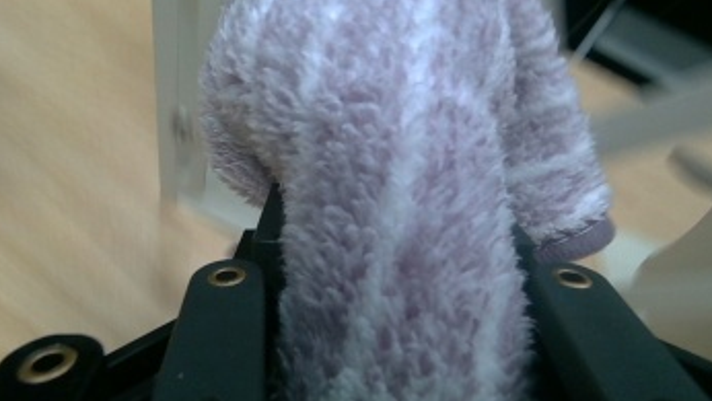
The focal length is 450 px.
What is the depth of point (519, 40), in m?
0.091
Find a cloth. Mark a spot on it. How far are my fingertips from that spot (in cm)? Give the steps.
Where the fingertips would meet: pixel (372, 217), depth ~ 11.2 cm
Cloth: pixel (396, 151), depth ~ 6.9 cm
Forward = object depth - fingertip depth = 6.9 - 11.2 = -4.3 cm
Right of the fingertips ~ 0.0 cm
Down from the fingertips ~ -1.3 cm
Distance = sqrt(forward**2 + right**2 + down**2) = sqrt((-4.3)**2 + 0.0**2 + (-1.3)**2) = 4.5 cm
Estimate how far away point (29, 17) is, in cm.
23.4
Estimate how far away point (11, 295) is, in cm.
14.4
